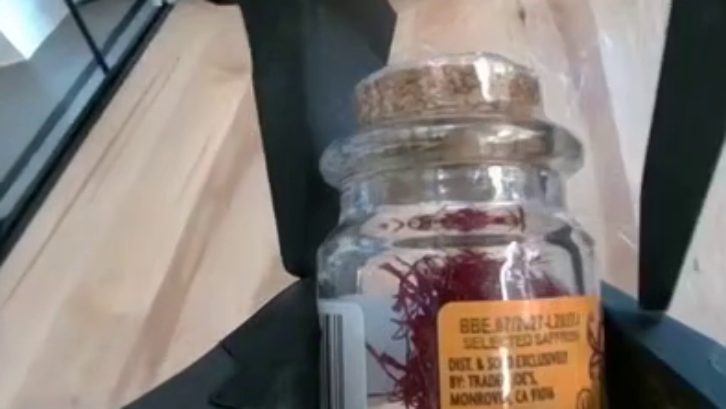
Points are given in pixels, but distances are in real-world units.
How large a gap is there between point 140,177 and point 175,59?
0.110 meters

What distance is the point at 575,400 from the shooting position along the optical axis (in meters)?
0.071

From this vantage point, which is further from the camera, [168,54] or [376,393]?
[168,54]

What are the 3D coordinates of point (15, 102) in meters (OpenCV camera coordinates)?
(-1.203, -0.356, 2.125)

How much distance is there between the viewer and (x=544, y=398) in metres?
0.069

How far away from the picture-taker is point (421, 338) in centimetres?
7.1

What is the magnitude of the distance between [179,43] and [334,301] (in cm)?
35.1

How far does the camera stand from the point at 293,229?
0.096m

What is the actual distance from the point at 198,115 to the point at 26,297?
0.390ft

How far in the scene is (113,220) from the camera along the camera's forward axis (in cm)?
28.0

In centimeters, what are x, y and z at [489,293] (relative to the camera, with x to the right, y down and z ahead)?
(1.5, 1.0, 7.0)

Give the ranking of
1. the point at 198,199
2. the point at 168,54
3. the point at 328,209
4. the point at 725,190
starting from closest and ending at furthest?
the point at 328,209 → the point at 725,190 → the point at 198,199 → the point at 168,54

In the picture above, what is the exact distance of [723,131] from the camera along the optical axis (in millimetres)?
73

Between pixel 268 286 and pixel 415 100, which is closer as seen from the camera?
pixel 415 100

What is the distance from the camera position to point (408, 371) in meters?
0.071

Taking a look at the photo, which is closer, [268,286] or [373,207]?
[373,207]

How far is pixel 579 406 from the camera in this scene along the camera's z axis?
0.233 feet

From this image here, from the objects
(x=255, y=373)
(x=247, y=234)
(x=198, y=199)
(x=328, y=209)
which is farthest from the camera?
(x=198, y=199)

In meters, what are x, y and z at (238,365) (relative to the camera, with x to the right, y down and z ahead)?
(-0.014, 0.019, 0.071)

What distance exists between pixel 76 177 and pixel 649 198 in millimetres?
304

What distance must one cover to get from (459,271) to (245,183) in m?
0.206

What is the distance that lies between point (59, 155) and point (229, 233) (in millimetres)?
151

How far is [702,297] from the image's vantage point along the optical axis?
162 millimetres
